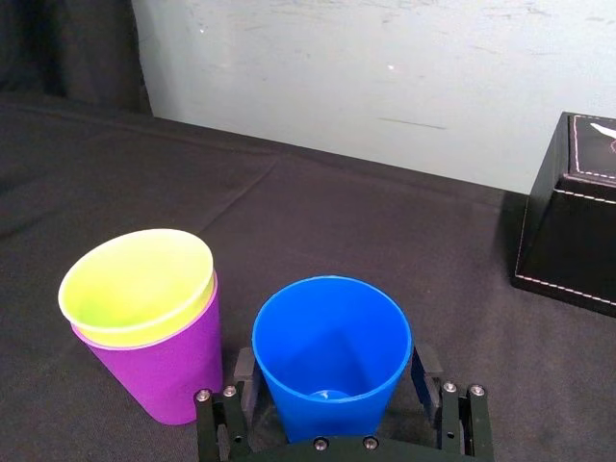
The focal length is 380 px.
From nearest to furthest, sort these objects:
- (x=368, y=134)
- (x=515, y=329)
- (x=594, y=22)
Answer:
1. (x=515, y=329)
2. (x=594, y=22)
3. (x=368, y=134)

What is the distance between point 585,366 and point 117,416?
11.01 inches

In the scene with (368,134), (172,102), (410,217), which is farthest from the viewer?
(172,102)

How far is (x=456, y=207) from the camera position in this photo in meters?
0.373

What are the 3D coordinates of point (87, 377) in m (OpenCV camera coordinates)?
(-0.136, 0.086, 0.228)

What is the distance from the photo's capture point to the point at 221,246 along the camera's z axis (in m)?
0.328

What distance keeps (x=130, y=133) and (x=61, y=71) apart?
352 mm

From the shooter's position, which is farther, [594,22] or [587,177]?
[594,22]

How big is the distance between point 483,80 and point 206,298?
23.03 inches

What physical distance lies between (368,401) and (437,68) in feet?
1.965

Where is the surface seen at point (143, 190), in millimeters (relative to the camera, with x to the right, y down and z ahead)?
(-179, -50, 404)

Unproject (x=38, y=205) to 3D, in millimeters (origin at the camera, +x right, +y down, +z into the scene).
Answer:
(-277, -32, 380)

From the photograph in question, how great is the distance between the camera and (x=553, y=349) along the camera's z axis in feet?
0.796

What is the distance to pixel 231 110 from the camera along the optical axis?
840 mm

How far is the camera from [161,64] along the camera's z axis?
86.2 cm

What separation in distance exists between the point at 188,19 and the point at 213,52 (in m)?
0.078

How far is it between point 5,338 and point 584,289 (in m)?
0.396

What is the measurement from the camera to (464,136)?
25.17 inches

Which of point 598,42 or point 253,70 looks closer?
point 598,42

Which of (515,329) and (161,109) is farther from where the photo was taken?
(161,109)

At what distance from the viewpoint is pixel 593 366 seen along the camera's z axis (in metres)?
0.233

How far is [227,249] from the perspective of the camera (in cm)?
32.4

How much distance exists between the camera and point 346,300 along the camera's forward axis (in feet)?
0.598
